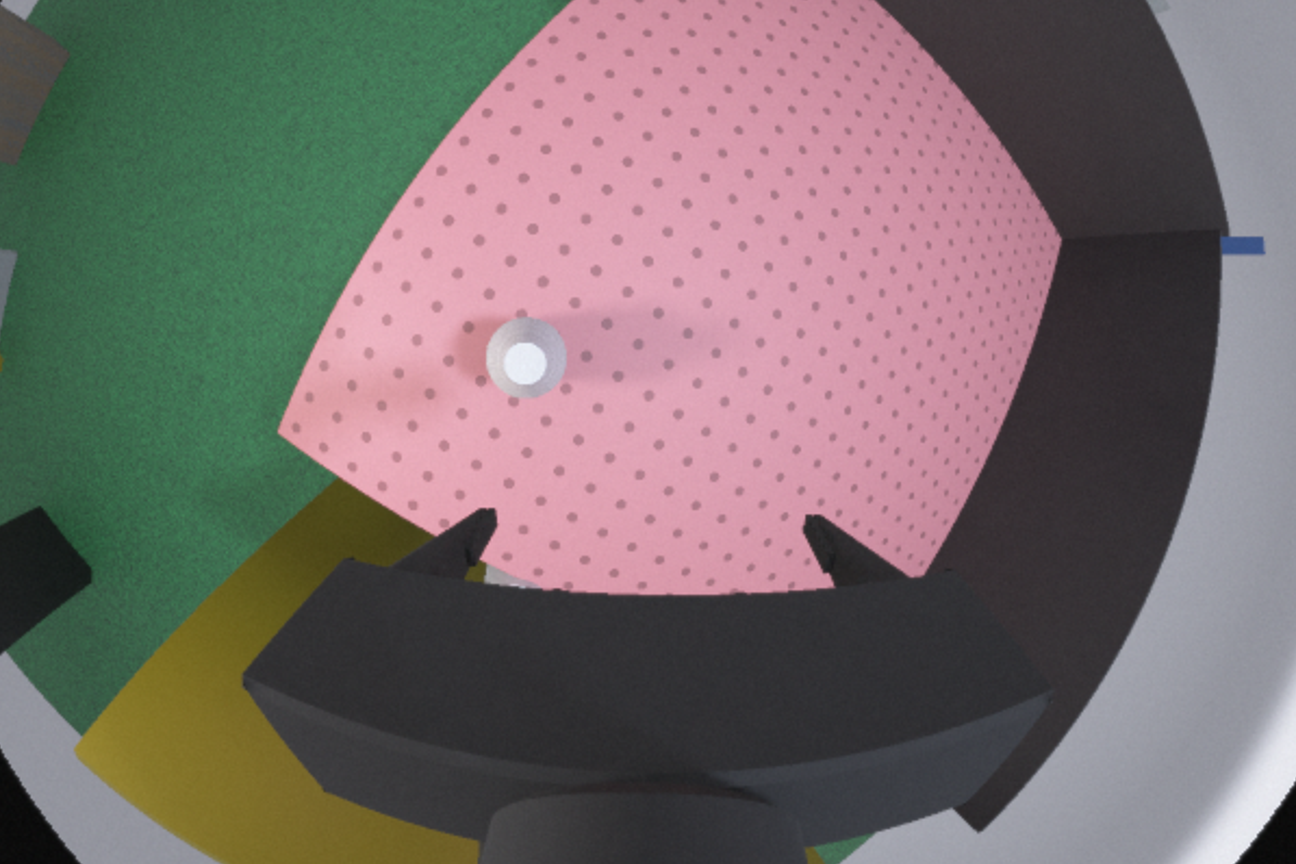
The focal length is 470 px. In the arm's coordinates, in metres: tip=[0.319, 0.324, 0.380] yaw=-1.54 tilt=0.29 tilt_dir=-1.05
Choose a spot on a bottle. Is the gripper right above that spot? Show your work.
Bottle: at (526, 357)
Spot straight below the gripper: (563, 376)
Offset right in the image: about -0.037 m
Offset up in the image: about 0.034 m
Image right, in the arm's axes = (cos(yaw), sin(yaw)) = (cos(-1.54), sin(-1.54)) = (0.031, -1.000)
Image up, in the arm's axes = (-sin(yaw), cos(yaw)) = (1.000, 0.031)
Move = offset right * image right + offset up * image up = -0.037 * (0.031, -1.000) + 0.034 * (1.000, 0.031) = (0.033, 0.038) m
New position = tip + move = (0.319, 0.324) + (0.033, 0.038) = (0.352, 0.362) m
Length of the move = sqrt(0.033^2 + 0.038^2) = 0.050 m
Lined up (within 0.02 m)? 0.050 >= 0.02, so no
